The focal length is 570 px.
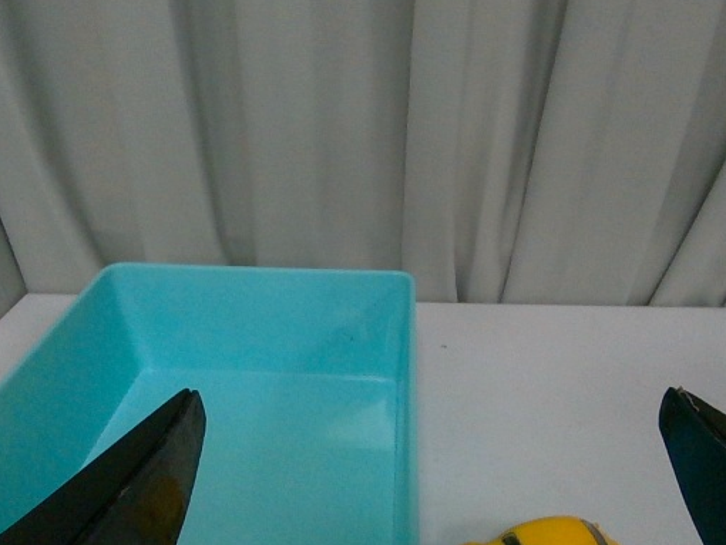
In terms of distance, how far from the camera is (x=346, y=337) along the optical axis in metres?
0.46

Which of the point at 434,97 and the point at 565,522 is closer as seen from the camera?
the point at 565,522

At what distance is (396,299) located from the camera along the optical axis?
44.4 cm

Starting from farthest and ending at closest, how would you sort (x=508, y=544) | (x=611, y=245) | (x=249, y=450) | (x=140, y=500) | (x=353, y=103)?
(x=611, y=245) → (x=353, y=103) → (x=249, y=450) → (x=508, y=544) → (x=140, y=500)

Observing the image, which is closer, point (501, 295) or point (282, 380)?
point (282, 380)

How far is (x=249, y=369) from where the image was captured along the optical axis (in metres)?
0.48

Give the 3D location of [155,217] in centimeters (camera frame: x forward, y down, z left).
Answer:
(53.0, -5.2, 19.2)

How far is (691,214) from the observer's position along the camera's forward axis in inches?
20.83

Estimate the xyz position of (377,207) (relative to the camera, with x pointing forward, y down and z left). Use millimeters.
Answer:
(520, -60, -14)

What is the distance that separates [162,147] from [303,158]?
121 mm

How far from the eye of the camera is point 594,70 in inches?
17.16

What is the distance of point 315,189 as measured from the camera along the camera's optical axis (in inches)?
19.89

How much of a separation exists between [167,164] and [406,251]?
228mm

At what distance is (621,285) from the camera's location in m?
0.56

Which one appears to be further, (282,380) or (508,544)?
(282,380)

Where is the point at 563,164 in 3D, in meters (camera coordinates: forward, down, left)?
(0.481, -0.092, -0.171)

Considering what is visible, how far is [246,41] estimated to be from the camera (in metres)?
0.43

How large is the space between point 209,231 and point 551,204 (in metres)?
0.32

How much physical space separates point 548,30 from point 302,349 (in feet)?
1.05

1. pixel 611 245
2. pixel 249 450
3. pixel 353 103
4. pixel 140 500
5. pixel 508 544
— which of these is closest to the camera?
pixel 140 500

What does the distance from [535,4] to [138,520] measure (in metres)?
0.45

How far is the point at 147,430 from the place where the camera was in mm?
85

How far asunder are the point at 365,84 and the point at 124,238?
28.6 cm
